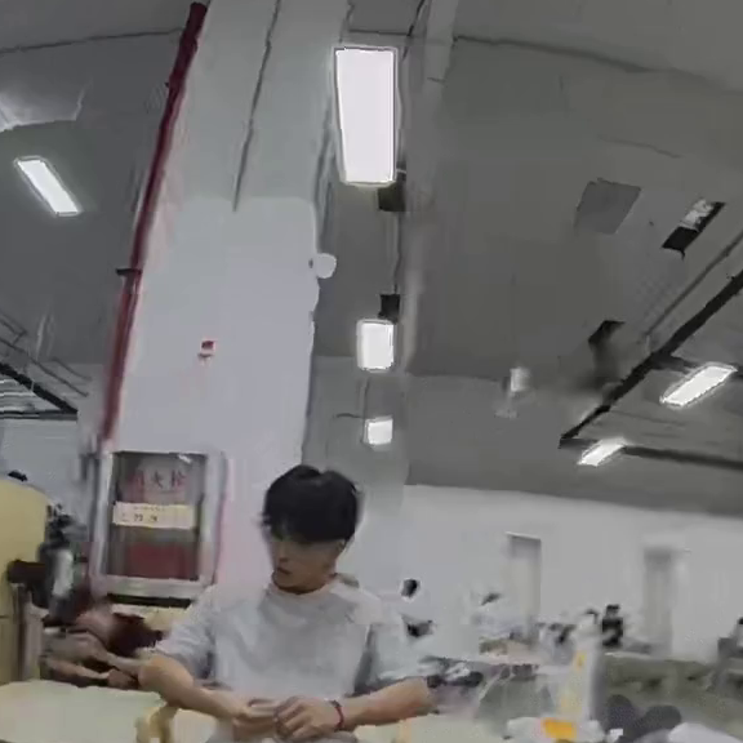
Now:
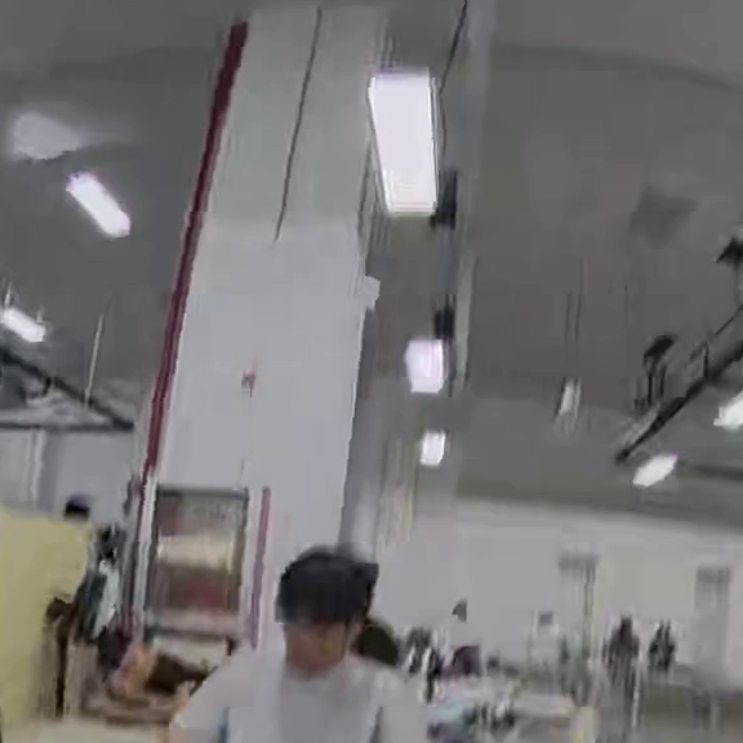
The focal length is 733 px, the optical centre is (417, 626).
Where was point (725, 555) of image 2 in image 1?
[671, 536]
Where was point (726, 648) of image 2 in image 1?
[675, 626]
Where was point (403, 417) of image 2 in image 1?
[350, 398]
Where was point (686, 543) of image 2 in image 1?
[632, 525]
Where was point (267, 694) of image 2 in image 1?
[253, 616]
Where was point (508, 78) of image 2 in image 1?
[465, 67]
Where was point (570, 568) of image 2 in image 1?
[518, 549]
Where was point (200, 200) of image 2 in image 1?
[156, 175]
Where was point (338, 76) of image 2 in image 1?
[297, 56]
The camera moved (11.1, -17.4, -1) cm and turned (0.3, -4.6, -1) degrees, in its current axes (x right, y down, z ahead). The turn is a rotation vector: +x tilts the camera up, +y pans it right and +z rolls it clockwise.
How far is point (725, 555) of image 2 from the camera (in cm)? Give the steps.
Match in image 1: (671, 536)
Lens distortion: too large to triangulate
Depth ≈ 919.6 cm
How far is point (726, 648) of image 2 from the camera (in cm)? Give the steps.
Match in image 1: (675, 626)
Lens distortion: too large to triangulate
Depth ≈ 926.6 cm
